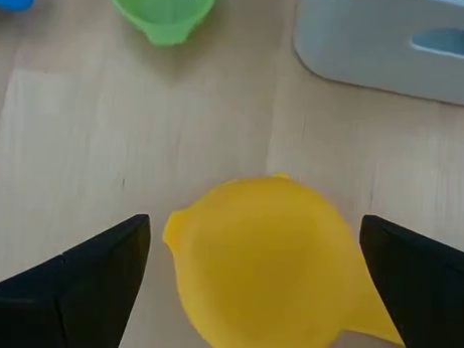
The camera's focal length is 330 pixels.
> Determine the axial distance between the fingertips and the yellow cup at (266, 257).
That'd be 0.7 centimeters.
